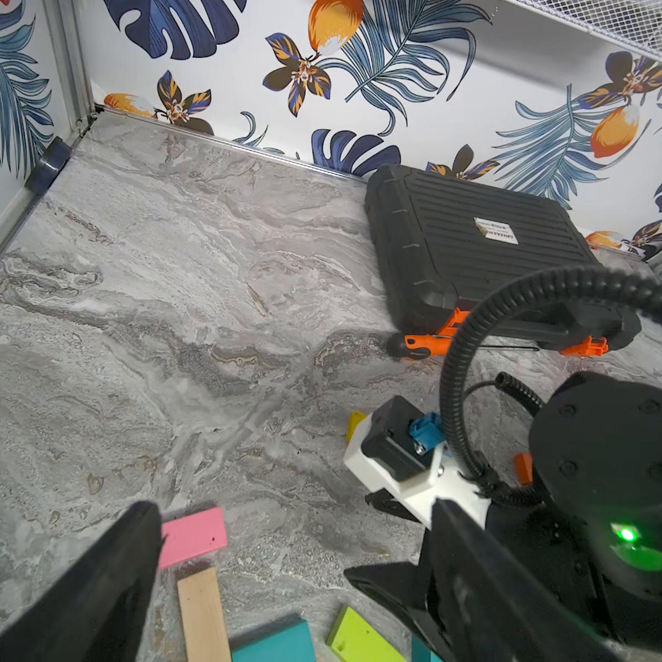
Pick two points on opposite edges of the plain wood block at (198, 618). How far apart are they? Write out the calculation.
True size ≈ 3.0 cm
Endpoints: (182, 621), (222, 614)
Size in pixels = √((222 - 182)² + (621 - 614)²) = 41 px
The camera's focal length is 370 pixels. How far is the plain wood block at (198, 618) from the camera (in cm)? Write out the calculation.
Distance = focal length × true size / size in pixels = 370 × 3.0 / 41 = 27.1 cm
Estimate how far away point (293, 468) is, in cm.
36.5
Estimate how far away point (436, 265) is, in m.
0.474
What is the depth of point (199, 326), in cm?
42.7
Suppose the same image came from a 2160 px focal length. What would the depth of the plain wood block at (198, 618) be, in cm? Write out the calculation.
Distance = focal length × true size / size in pixels = 2160 × 3.0 / 41 = 158.0 cm
